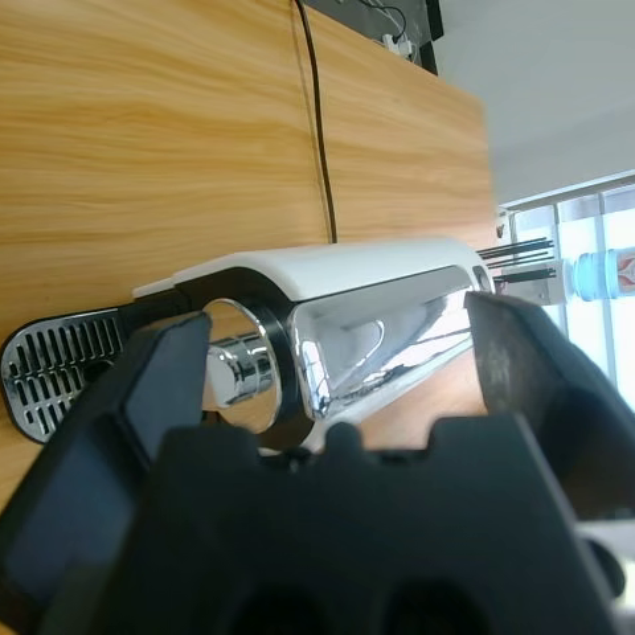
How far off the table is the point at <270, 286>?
~192 mm
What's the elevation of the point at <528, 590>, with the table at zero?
~310 mm
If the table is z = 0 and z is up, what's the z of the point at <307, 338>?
~210 mm
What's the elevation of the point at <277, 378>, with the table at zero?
~190 mm
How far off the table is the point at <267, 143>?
~0 mm
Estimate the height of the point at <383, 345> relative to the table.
~218 mm
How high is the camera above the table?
~322 mm
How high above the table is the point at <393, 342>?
~218 mm
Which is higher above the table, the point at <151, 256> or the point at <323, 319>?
the point at <323, 319>
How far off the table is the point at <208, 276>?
~150 mm
